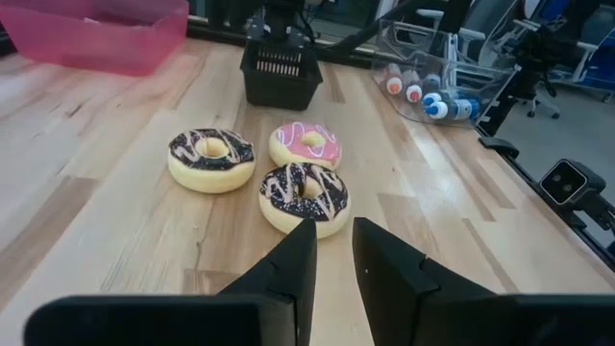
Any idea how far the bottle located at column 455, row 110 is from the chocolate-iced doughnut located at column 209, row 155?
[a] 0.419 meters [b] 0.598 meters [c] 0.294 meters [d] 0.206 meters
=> [a]
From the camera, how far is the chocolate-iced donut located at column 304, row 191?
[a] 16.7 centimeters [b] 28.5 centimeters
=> [b]
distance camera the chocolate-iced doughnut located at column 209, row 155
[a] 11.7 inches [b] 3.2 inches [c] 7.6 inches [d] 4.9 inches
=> [a]
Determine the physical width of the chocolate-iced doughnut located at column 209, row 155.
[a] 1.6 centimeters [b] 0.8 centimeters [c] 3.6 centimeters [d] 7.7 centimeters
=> [d]
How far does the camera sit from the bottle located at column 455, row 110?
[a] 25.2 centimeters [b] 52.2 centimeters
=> [b]
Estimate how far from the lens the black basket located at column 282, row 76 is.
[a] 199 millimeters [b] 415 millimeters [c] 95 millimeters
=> [b]
